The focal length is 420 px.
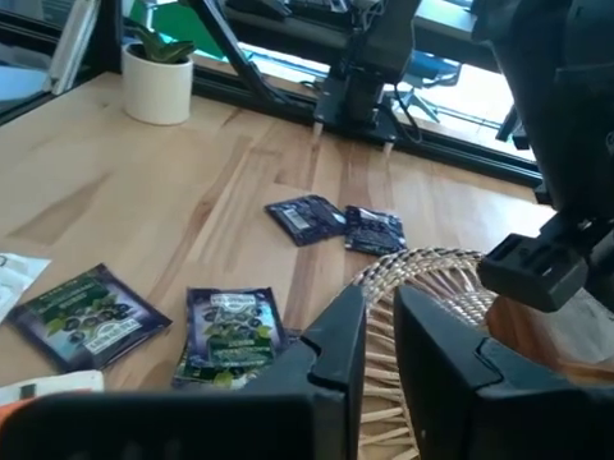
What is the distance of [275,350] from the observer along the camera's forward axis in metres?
0.284

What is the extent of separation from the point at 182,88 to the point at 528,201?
0.494m

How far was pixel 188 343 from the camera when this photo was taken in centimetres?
27.8

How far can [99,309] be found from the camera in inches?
11.26

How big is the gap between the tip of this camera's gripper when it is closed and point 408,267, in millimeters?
294

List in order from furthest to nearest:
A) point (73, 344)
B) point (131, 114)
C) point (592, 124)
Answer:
1. point (131, 114)
2. point (73, 344)
3. point (592, 124)

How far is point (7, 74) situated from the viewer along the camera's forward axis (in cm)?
227.5

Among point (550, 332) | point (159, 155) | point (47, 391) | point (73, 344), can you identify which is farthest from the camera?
point (159, 155)

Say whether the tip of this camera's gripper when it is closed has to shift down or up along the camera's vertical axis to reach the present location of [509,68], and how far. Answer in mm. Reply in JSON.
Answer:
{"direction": "up", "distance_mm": 102}

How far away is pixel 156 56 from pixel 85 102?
10.9 cm

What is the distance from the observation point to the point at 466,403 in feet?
0.193

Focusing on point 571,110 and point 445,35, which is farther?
point 445,35

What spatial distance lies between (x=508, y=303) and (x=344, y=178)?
0.841ft

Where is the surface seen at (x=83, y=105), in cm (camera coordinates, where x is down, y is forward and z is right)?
(-14.7, 51.5, -26.2)

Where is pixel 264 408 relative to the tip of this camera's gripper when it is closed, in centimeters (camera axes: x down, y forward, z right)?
(-0.4, -7.2, -2.4)

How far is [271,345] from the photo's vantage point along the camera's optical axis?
287mm

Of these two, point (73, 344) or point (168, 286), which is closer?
point (73, 344)

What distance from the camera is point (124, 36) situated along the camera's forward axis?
0.579 meters

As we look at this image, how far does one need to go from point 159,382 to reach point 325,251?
0.186 meters

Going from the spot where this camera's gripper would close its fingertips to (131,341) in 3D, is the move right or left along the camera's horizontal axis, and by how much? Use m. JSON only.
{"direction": "left", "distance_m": 0.130}

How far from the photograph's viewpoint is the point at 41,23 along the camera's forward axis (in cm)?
61.3

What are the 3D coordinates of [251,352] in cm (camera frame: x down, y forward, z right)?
(8.1, 28.0, -3.6)

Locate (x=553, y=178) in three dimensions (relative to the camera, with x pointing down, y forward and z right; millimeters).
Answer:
(-29, 223, 140)

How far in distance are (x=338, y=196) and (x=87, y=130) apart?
281mm

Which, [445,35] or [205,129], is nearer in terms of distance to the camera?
[205,129]

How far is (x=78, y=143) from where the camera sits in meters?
0.447

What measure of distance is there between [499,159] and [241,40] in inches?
21.69
